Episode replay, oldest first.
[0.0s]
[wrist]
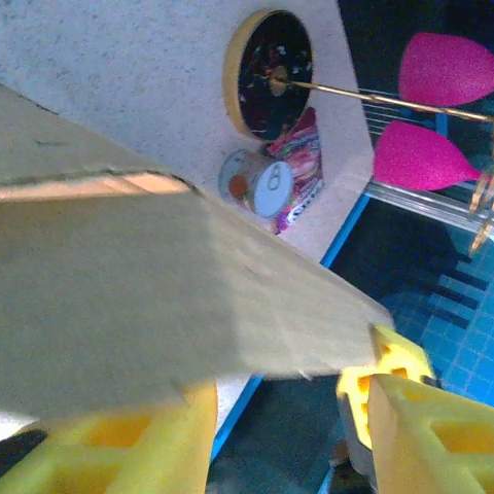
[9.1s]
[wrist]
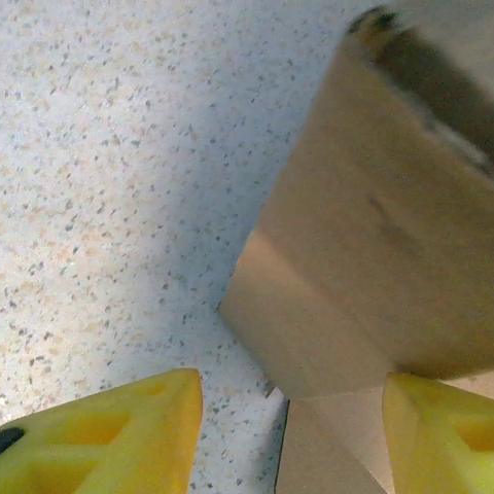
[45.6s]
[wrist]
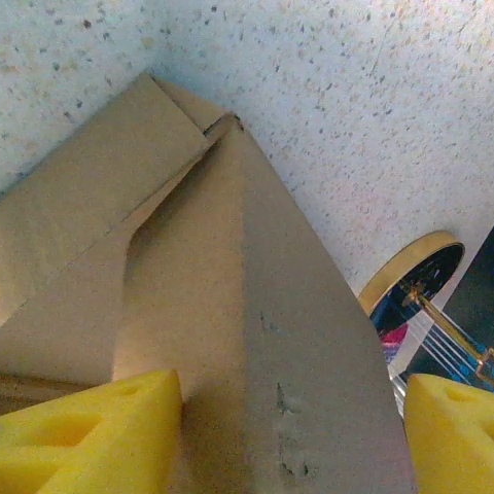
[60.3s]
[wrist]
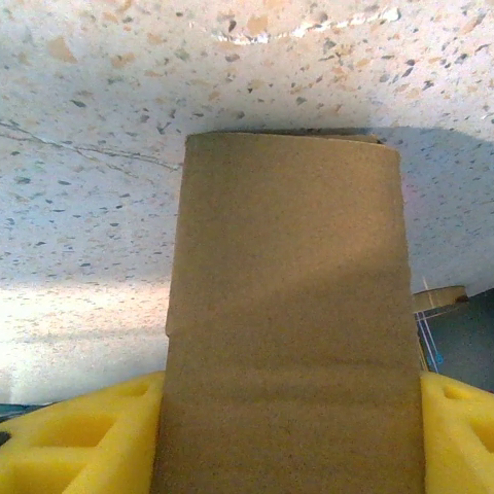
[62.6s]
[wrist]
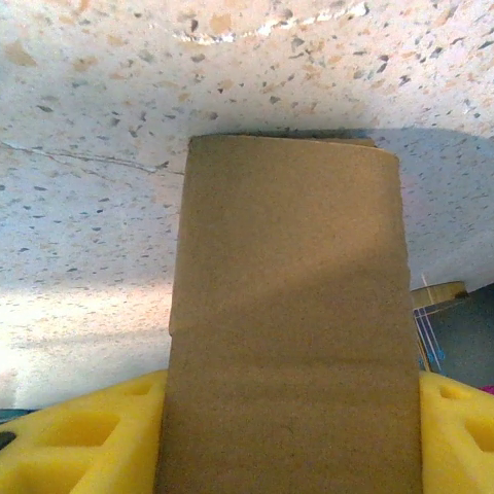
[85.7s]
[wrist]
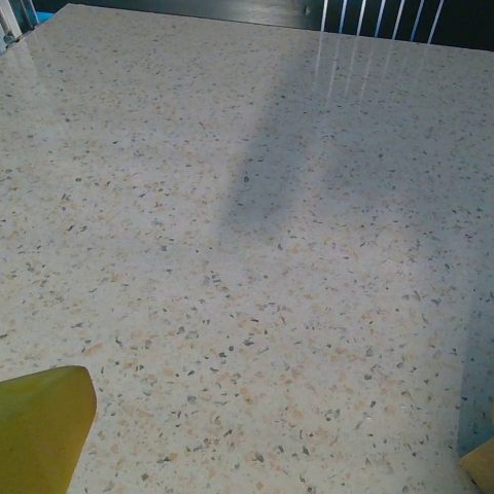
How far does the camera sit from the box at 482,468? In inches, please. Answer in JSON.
{"value_in": 5.5}
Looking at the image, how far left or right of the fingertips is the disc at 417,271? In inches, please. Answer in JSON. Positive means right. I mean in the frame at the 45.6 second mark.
{"right_in": 5.0}
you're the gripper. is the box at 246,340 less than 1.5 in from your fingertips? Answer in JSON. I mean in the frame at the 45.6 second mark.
{"value": true}
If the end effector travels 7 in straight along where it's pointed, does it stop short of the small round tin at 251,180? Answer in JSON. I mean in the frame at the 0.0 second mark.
{"value": true}
